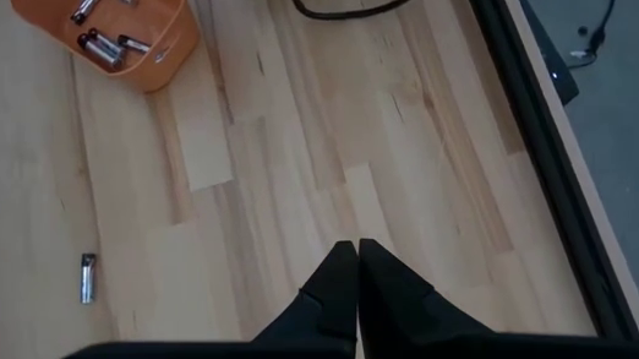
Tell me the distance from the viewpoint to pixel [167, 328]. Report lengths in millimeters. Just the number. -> 337
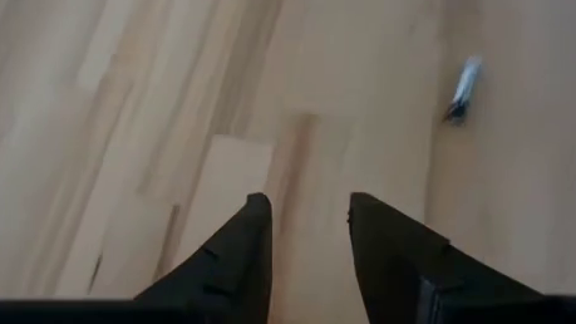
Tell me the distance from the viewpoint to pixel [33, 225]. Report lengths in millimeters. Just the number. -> 260
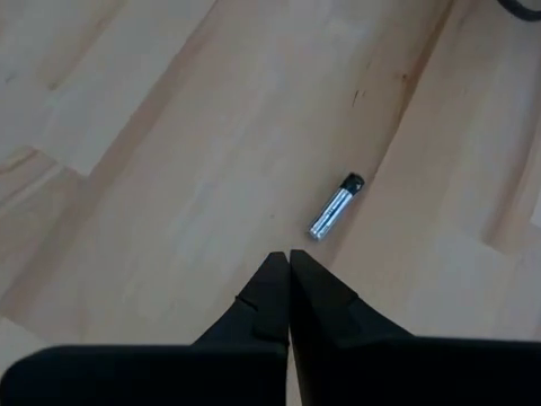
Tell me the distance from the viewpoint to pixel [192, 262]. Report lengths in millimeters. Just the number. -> 190
